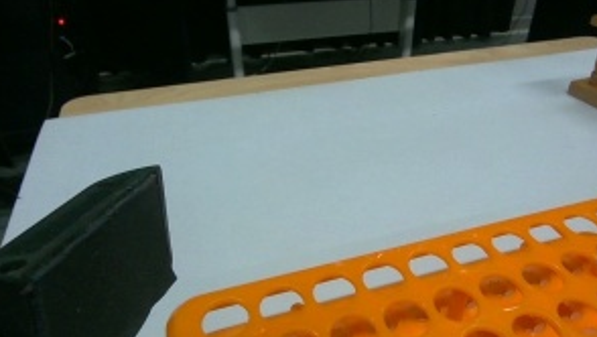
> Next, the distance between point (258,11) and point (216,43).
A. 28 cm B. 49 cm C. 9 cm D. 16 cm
B
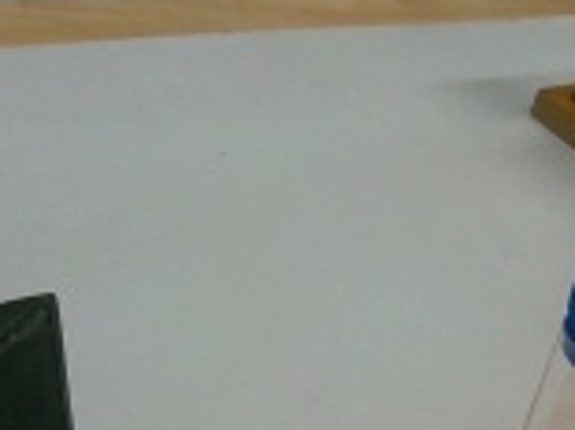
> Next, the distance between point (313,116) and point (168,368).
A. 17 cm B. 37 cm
A
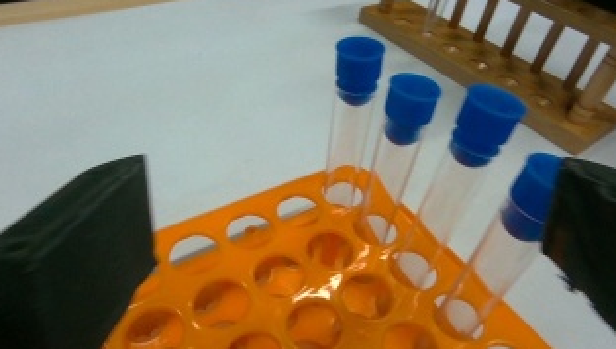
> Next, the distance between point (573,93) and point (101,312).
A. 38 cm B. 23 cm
A
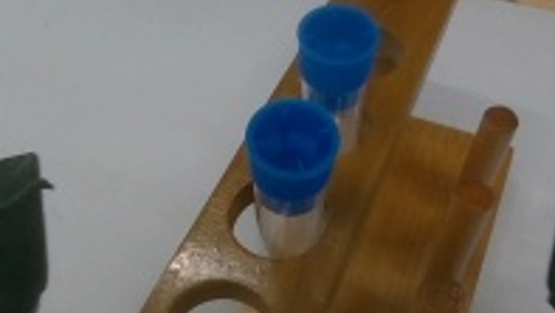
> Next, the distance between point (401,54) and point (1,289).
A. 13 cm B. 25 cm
A
